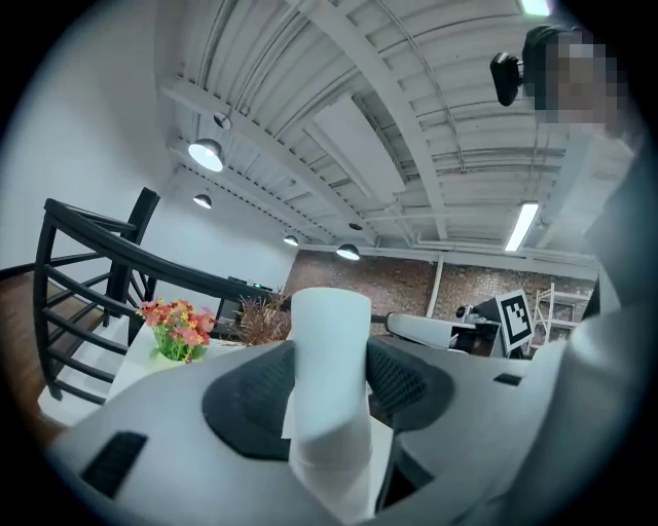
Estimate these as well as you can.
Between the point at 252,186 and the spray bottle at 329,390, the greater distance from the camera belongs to the point at 252,186.
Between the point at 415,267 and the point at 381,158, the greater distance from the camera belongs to the point at 415,267.
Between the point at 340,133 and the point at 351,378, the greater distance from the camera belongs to the point at 340,133.
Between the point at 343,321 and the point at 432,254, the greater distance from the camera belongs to the point at 432,254.
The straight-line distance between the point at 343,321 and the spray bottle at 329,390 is 0.04 metres.
